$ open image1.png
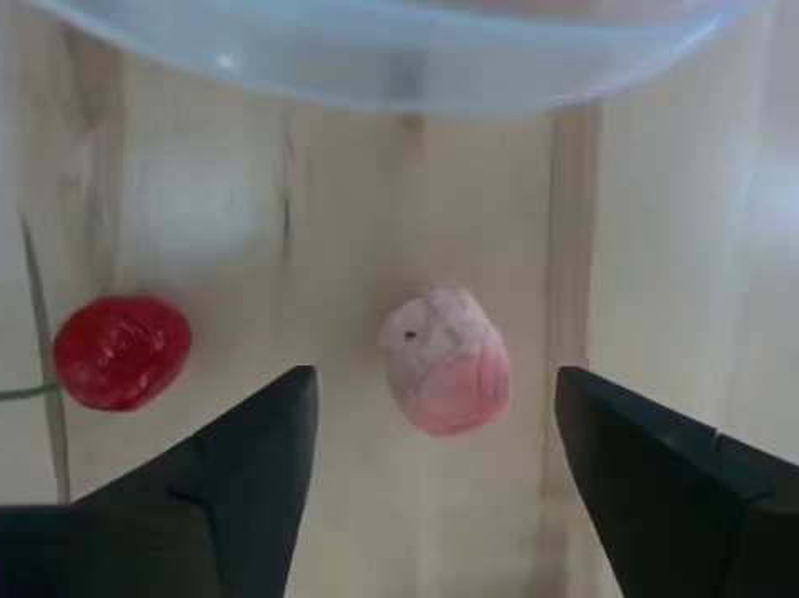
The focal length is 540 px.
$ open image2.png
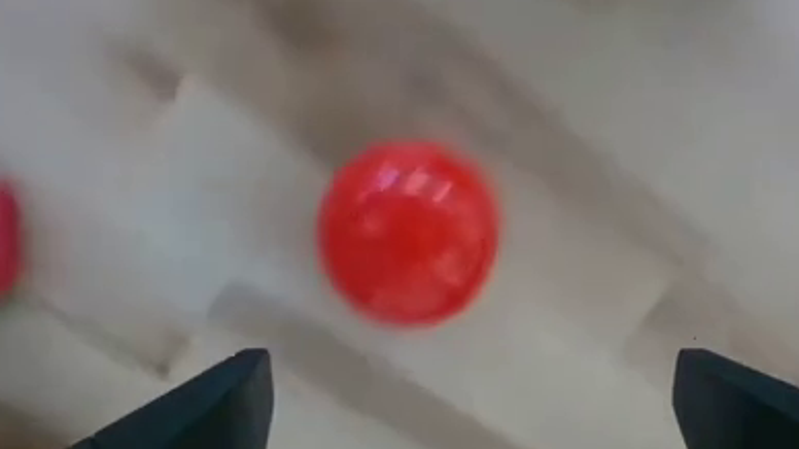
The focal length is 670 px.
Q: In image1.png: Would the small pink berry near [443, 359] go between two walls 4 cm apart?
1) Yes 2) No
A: 1
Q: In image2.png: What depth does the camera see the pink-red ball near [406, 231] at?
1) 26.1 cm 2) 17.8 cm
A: 2
